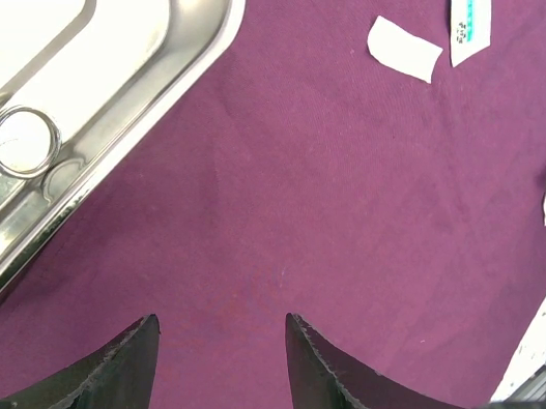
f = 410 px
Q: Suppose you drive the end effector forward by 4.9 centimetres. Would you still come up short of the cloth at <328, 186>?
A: Yes.
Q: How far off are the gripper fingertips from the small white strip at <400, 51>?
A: Approx. 22.1 centimetres.
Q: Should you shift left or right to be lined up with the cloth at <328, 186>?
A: Right.
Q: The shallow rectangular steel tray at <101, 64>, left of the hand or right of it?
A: Left.
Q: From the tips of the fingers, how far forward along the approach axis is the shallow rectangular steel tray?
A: Approx. 8.5 centimetres.
